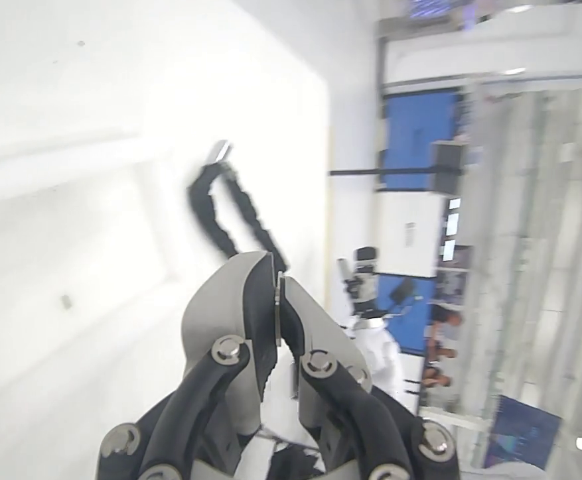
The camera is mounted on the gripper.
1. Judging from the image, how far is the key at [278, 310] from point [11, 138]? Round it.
approx. 23 centimetres
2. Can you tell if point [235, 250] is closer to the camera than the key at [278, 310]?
no
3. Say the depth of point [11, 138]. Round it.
approx. 21 centimetres
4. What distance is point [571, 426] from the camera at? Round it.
approx. 413 centimetres
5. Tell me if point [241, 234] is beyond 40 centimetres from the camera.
yes
